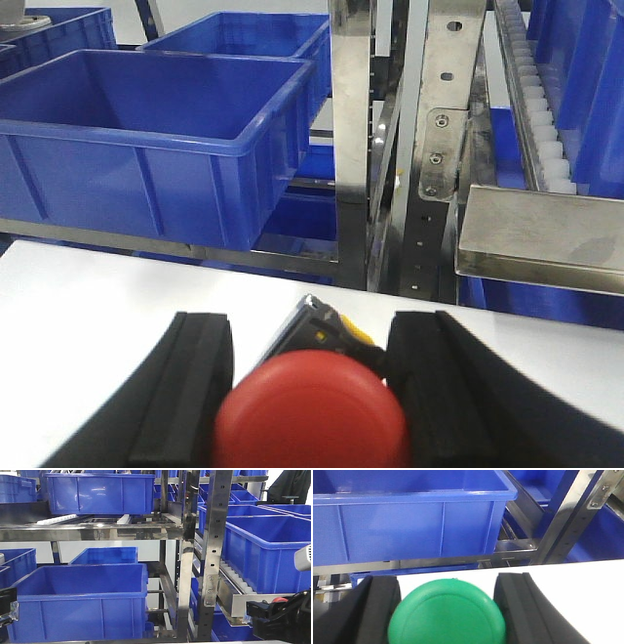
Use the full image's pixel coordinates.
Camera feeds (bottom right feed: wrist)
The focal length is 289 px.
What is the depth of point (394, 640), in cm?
8.9
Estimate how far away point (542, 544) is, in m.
0.706
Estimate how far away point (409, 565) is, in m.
0.637
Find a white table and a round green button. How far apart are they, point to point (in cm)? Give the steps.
White table: at (595, 585), depth ~ 58.5 cm
Round green button: at (447, 629), depth ~ 9.1 cm
Offset across the image ~ 31.2 cm
Depth offset = 58.5 - 9.1 = 49.4 cm
Straight-line distance = sqrt(offset across the image**2 + depth offset**2) = sqrt(31.2**2 + 49.4**2) = 58.4 cm
